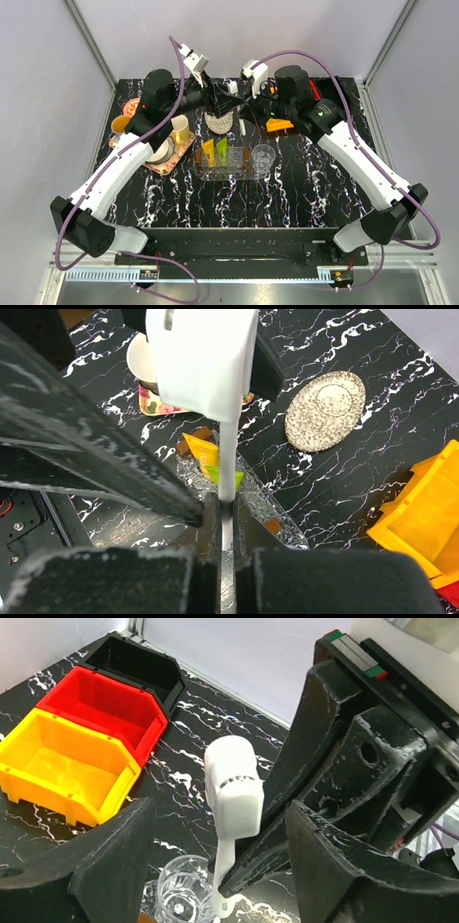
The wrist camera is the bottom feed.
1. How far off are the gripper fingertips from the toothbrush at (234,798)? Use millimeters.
roughly 46 mm
